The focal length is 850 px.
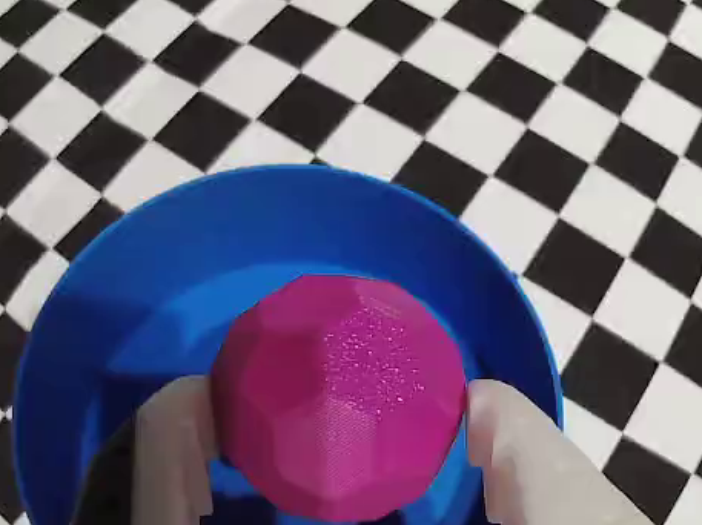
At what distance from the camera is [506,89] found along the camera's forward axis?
0.741ft

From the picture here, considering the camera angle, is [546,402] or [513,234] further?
[513,234]

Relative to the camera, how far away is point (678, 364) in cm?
18.8

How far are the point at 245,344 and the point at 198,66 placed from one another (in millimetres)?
125

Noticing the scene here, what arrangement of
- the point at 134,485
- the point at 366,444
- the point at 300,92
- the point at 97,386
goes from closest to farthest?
1. the point at 134,485
2. the point at 366,444
3. the point at 97,386
4. the point at 300,92

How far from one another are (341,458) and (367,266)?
0.080 m

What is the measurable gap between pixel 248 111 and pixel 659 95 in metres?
0.117

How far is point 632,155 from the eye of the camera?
0.216 m

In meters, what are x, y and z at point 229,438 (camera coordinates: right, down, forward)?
(-0.019, 0.027, 0.128)

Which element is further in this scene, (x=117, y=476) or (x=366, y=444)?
(x=366, y=444)

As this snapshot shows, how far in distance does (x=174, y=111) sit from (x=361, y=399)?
0.129 meters

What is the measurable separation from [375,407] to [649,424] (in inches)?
3.53

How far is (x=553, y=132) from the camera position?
0.219 meters

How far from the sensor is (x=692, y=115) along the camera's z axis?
223 millimetres

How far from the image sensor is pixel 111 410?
0.184m

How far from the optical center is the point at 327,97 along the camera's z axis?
224mm

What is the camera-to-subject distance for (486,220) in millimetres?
206

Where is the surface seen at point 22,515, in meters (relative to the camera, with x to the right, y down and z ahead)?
(-0.077, 0.058, 0.173)

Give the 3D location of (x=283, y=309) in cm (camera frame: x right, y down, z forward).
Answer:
(-1.0, 0.7, 13.0)

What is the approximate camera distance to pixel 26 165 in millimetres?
216

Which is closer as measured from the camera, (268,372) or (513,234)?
(268,372)

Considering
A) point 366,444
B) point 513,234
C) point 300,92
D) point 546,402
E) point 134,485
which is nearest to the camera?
point 134,485

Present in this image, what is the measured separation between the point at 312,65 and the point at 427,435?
13.4 centimetres
